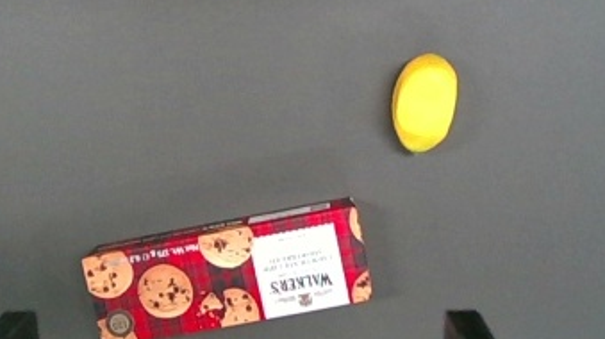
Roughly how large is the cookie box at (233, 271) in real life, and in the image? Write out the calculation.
Actual size ~ 22.3 cm
Edge pixels: (94, 298), (362, 248)
Size in pixels = sqrt((362 - 94)**2 + (298 - 248)**2) = 273 px
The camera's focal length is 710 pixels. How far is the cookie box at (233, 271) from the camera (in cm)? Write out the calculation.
Distance from the camera = focal length * actual size / size in pixels = 710 * 22.3 / 273 = 58.0 cm
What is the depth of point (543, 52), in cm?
58.7
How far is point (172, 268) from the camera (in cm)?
57.6
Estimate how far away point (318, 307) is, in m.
0.58
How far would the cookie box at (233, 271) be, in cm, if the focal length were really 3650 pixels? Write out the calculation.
Distance from the camera = focal length * actual size / size in pixels = 3650 * 22.3 / 273 = 298.2 cm
